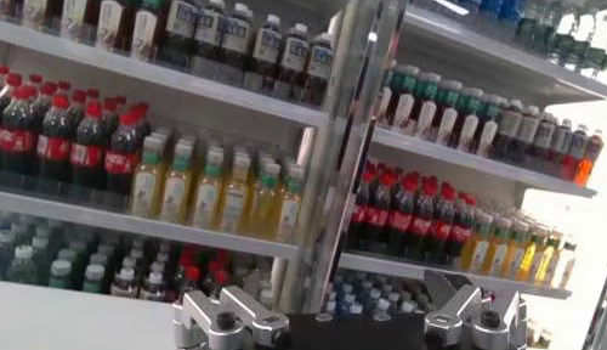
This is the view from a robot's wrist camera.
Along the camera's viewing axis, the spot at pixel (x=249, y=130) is 52 inches out.
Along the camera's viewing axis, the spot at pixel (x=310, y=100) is 42 inches out.
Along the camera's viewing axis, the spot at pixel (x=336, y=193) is 38 inches out.
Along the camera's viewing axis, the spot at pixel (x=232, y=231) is 40 inches out.
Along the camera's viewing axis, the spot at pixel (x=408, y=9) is 41 inches out.
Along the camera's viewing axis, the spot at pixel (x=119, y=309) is 18 inches out.
